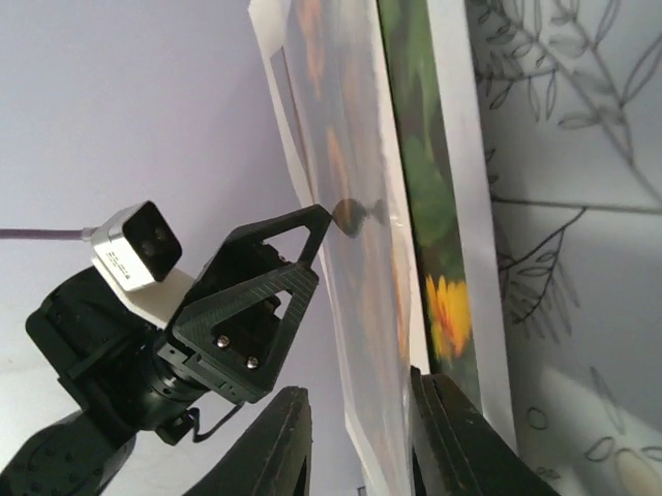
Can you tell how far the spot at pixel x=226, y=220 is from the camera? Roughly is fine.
I'd estimate 52 centimeters.
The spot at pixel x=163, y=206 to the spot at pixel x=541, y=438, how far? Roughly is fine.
Roughly 49 centimeters in a straight line.
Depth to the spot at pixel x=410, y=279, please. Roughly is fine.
About 13 centimeters.
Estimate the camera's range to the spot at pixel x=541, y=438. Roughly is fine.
I'd estimate 8 centimeters.
